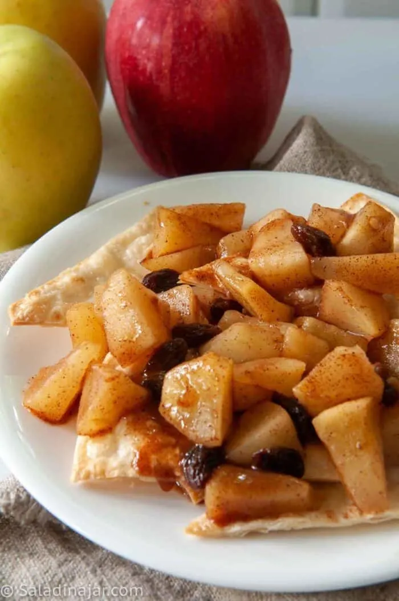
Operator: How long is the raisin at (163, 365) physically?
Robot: 0.019m
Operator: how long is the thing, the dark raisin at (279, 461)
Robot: 0.015m
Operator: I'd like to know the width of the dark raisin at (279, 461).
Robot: 0.008m
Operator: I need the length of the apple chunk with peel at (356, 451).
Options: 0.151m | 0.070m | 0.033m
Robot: 0.033m
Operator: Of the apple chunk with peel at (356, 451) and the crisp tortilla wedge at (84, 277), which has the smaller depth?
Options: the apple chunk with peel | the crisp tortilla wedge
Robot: the apple chunk with peel
